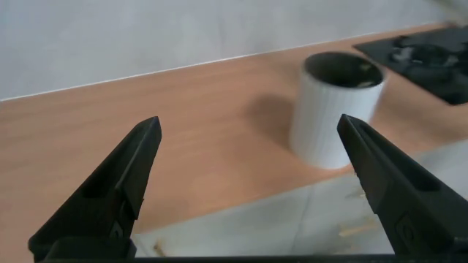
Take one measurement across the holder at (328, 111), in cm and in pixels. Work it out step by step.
True size: about 23.8 cm
Opposite edges: (309, 164), (351, 54)
Apparent size = sqrt((351 - 309)^2 + (164 - 54)^2) = 118 px
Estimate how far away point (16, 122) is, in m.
0.669
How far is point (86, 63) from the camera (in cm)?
76.9
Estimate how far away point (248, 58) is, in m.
0.907
